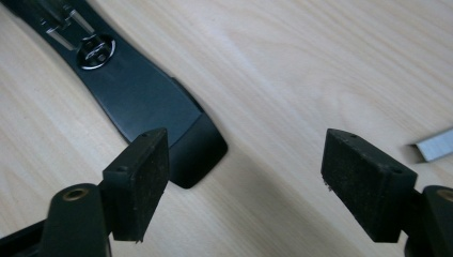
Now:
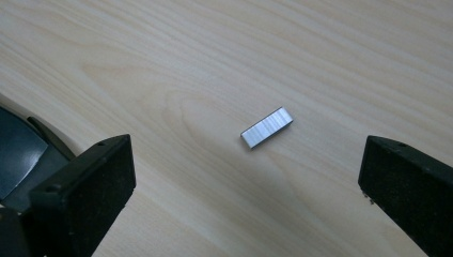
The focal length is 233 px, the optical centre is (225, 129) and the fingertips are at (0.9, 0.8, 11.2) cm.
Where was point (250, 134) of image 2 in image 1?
[428, 146]
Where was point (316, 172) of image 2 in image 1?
out of view
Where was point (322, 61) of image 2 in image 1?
out of view
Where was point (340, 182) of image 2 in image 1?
out of view
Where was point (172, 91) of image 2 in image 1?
[329, 79]
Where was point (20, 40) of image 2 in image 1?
out of view
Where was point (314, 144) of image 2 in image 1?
out of view
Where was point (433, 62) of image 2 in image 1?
out of view
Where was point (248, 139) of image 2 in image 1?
[425, 151]
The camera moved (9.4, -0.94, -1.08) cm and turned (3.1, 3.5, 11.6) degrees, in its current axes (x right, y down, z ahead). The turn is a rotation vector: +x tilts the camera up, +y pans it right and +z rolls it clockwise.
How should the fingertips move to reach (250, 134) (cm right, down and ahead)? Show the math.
In image 1: (428, 146)
Lens distortion: small
Without the rotation = (428, 146) rotated by (-3.1, -3.5, -11.6) degrees = (405, 120)
Disparity in x = 405 - 250 = 155 px
Pixels from centre = 405 - 225 = 180 px
Depth = (focal length × move right - pixels from centre × move ahead) / disparity = (233 × 9.4 - 180 × (-1.08)) / 155 = (2190.2 - (-194.4)) / 155 = 2384.6 / 155 = 15.4 cm
Right of the camera = (x - centre x) × depth / focal length = (250 - 225) × 15.4 / 233 = 1.7 cm
Down from the camera = (y - centre y) × depth / focal length = (134 - 129) × 15.4 / 233 = 0.3 cm
Offset = (right, down, depth) - fingertips = (1.7, 0.3, 15.4) - (0.9, 0.8, 11.2) = (0.8, -0.5, 4.2) cm
Between the fingers? no
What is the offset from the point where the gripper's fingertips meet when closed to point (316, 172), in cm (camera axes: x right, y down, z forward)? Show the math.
In image 1: out of view, so can't triangulate
Depth by eye ≈ 15.3 cm
Right of the camera = (x - centre x) × depth / focal length = (316 - 225) × 15.3 / 233 = 6.0 cm
Down from the camera = (y - centre y) × depth / focal length = (172 - 129) × 15.3 / 233 = 2.8 cm
Offset = (right, down, depth) - fingertips = (6.0, 2.8, 15.3) - (0.9, 0.8, 11.2) = (5.1, 2.0, 4.1) cm
Between the fingers? no
